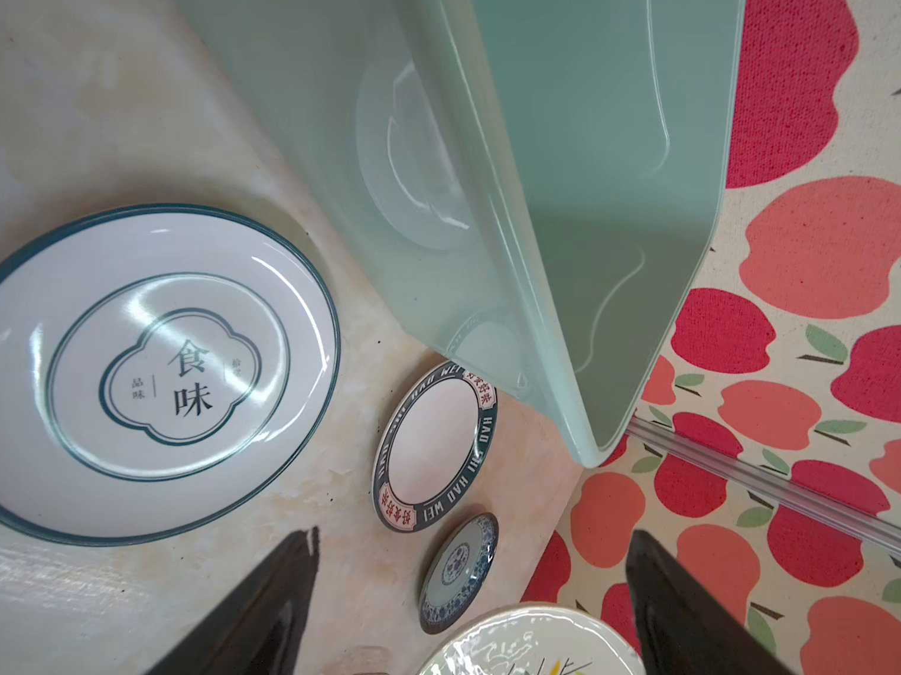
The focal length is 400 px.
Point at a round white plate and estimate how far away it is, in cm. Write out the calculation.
Pixel: (137, 361)
Endpoints: (102, 214), (166, 535)
Apparent size = sqrt((166 - 102)**2 + (535 - 214)**2) = 327 px
Actual size ~ 17.1 cm
Depth = focal length * actual size / apparent size = 400 * 17.1 / 327 = 20.9 cm
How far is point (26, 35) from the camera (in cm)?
16.2
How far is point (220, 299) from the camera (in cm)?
23.3
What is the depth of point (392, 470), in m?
0.384
